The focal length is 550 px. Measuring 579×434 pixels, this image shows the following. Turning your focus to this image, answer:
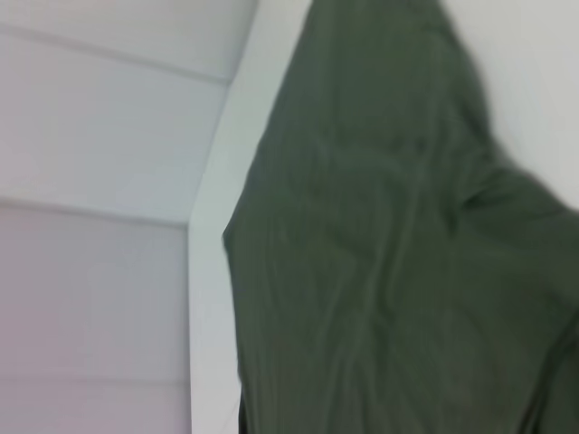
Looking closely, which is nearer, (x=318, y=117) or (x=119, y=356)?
(x=318, y=117)

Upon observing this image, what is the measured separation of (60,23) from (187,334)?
0.645m

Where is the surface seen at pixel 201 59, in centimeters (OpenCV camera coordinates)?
(-17.5, -29.8, 103.1)

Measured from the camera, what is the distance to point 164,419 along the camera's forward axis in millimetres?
1028

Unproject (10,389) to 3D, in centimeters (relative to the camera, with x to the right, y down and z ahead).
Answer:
(-49.7, 30.0, 96.7)

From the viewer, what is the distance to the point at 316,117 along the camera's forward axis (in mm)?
596

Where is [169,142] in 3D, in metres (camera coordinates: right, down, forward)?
(-0.266, -0.161, 1.165)

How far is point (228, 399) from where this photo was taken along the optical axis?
2.626 ft

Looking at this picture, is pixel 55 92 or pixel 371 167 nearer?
pixel 371 167

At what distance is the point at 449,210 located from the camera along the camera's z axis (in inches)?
13.08

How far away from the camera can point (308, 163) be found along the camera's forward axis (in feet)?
1.966

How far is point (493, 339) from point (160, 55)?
888mm

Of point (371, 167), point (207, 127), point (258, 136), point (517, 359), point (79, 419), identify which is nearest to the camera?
point (517, 359)

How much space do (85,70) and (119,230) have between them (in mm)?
399

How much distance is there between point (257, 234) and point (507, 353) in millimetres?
508

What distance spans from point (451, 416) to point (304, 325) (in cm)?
24.8

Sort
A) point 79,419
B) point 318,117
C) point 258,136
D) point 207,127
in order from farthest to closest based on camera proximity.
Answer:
point 207,127 → point 79,419 → point 258,136 → point 318,117

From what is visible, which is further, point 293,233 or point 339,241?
point 293,233

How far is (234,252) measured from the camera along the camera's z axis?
0.854 metres

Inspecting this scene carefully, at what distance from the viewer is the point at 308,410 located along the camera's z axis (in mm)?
504

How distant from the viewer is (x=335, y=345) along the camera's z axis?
46.7 centimetres

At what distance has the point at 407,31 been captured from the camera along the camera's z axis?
17.00 inches

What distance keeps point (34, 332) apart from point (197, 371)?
12.60 inches
